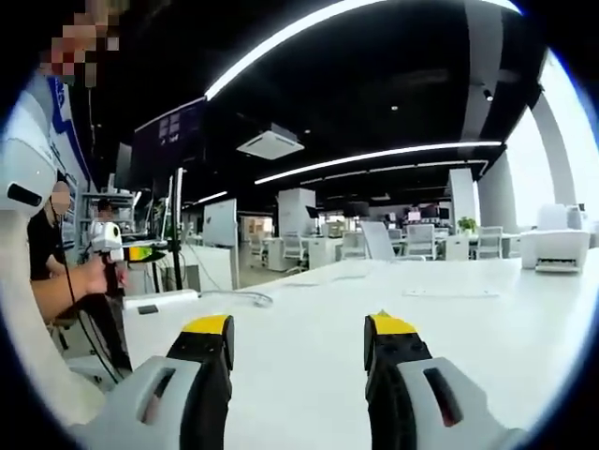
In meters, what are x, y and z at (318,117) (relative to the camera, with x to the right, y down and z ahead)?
(0.323, -1.804, 2.853)

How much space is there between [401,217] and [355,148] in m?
2.42

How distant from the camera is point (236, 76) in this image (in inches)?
63.04

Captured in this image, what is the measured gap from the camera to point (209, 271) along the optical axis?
72.03 inches

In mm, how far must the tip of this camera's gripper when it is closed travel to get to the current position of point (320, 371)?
148

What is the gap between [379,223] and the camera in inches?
64.59

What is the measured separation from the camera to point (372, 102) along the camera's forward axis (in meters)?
2.36

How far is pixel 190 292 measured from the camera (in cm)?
48.1

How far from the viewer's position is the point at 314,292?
1.861 feet

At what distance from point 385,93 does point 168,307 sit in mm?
3118

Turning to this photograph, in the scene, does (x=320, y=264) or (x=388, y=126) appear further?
(x=320, y=264)

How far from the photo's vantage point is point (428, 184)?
4639 millimetres

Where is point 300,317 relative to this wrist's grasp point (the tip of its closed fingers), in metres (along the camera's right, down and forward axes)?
(-0.007, 0.131, 0.256)

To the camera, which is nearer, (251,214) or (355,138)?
(355,138)

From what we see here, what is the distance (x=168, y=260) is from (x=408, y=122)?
13.064 ft

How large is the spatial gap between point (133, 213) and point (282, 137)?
3.63m

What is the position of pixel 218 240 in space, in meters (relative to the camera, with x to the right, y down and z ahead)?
(-1.117, 0.170, 2.585)

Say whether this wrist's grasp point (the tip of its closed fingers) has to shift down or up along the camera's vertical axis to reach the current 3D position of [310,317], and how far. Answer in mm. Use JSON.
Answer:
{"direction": "down", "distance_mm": 131}

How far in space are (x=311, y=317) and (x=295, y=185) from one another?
4.99m

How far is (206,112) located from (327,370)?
1.06 metres

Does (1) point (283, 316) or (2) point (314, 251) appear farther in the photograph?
(2) point (314, 251)

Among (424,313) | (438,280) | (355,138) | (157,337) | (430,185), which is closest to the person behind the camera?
(157,337)

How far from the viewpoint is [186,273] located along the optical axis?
5.654 feet

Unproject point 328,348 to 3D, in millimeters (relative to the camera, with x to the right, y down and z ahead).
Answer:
(44, 183, 259)

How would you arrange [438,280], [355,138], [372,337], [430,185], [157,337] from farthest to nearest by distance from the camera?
1. [430,185]
2. [355,138]
3. [438,280]
4. [157,337]
5. [372,337]

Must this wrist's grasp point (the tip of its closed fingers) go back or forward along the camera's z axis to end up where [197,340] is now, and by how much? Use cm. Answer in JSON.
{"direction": "back", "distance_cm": 5.5}

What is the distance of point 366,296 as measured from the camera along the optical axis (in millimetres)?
494
